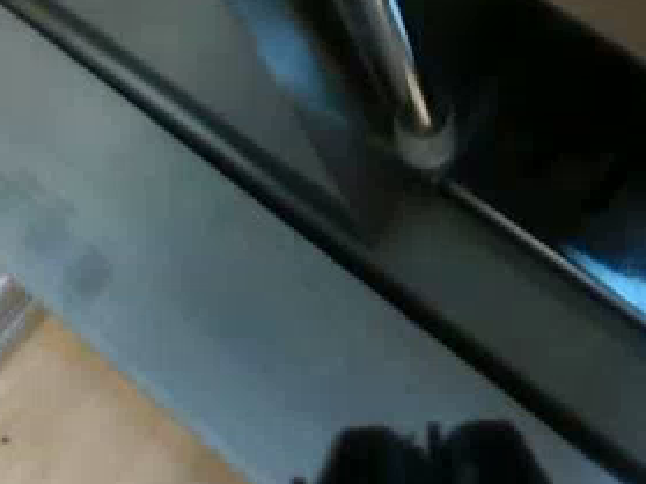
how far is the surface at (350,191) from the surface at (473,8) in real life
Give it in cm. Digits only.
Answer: 4.7
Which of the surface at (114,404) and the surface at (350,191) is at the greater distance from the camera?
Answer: surface at (114,404)
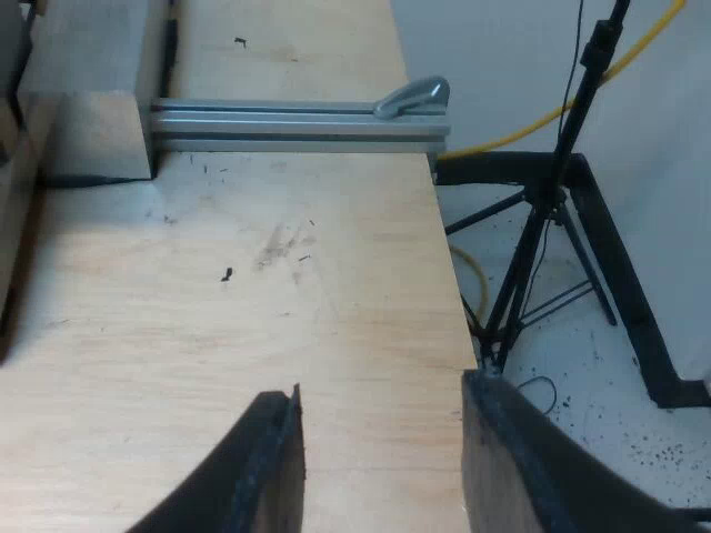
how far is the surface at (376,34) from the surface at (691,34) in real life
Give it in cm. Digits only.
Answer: 83.7
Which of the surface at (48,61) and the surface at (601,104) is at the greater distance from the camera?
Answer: surface at (601,104)
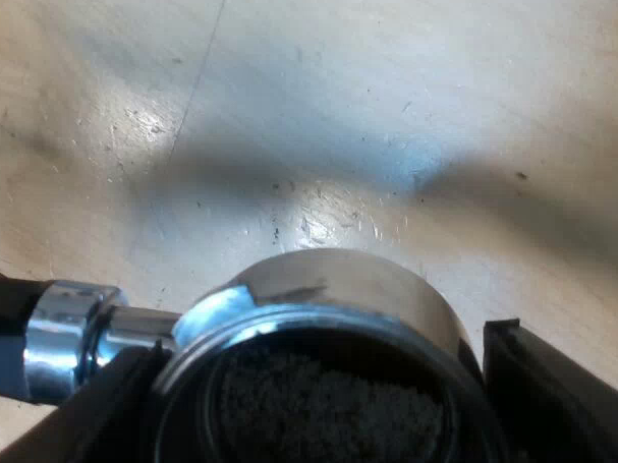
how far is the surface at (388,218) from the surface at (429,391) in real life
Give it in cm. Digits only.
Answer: 15.9
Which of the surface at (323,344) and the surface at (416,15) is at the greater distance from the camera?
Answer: surface at (416,15)
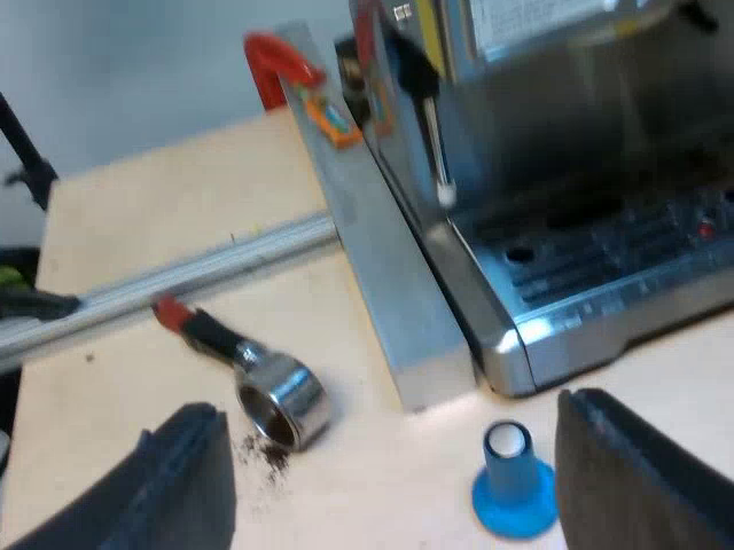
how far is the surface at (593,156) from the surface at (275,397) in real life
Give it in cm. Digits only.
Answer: 28.9
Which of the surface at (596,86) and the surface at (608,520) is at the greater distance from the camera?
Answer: surface at (596,86)
